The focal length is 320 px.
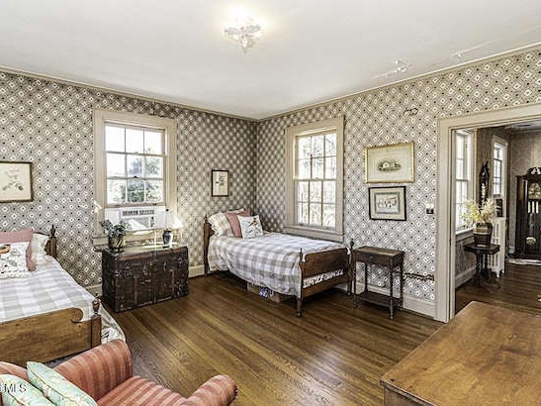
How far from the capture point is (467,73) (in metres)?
3.38

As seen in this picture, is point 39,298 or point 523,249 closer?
point 39,298

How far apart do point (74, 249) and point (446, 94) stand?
15.5 ft

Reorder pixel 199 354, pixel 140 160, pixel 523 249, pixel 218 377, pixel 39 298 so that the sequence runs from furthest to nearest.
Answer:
pixel 523 249
pixel 140 160
pixel 199 354
pixel 39 298
pixel 218 377

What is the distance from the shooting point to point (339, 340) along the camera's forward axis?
3134mm

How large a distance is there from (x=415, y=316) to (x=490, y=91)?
2512 mm

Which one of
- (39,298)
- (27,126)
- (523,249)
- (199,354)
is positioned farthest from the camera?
(523,249)

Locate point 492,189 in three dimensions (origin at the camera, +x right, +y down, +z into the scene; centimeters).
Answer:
(400, -24, 592)

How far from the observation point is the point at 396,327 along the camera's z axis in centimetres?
343

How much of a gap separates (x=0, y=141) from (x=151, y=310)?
8.30 ft

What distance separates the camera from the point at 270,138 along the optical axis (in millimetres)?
5742

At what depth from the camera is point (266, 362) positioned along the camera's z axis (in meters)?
2.70

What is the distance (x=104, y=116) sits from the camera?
411 centimetres

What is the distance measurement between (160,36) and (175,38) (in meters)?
0.12

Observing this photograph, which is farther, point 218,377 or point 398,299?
point 398,299

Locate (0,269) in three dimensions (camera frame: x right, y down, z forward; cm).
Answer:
(-244, 60, 280)

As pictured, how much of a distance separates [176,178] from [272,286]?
7.29 ft

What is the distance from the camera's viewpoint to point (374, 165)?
166 inches

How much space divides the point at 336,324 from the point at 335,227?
5.23 ft

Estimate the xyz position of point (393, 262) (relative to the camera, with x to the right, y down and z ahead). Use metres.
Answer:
(1.42, 0.69, 3.75)

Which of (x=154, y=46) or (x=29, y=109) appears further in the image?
(x=29, y=109)

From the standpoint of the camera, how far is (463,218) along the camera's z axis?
17.2 ft

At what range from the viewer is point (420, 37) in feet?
9.01
